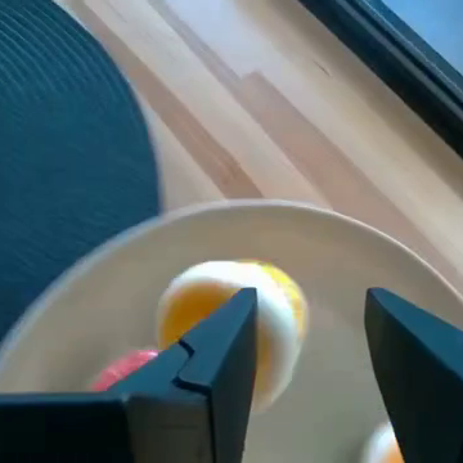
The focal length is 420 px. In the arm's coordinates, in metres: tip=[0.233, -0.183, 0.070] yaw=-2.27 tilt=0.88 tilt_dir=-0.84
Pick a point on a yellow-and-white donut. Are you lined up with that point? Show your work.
Yellow-and-white donut: pixel (268, 309)
Where the gripper would land if lowered vertically: (292, 339)
Offset right in the image ≈ -0.009 m
Offset up in the image ≈ 0.008 m
Image right, in the arm's axes = (cos(yaw), sin(yaw)) = (cos(-2.27), sin(-2.27)) = (-0.644, -0.765)
Image up, in the arm's axes = (-sin(yaw), cos(yaw)) = (0.765, -0.644)
Move = offset right * image right + offset up * image up = -0.009 * (-0.644, -0.765) + 0.008 * (0.765, -0.644) = (0.012, 0.002) m
New position = tip + move = (0.233, -0.183) + (0.012, 0.002) = (0.245, -0.181) m
Distance to move = sqrt(0.012^2 + 0.002^2) = 0.012 m
Lined up (within 0.02 m)? 0.012 < 0.02, so yes
